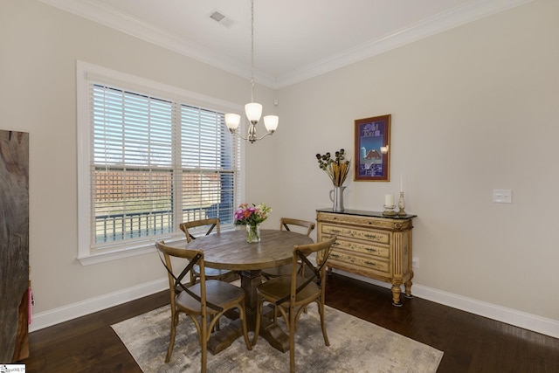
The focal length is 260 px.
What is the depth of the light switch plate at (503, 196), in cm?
250.6
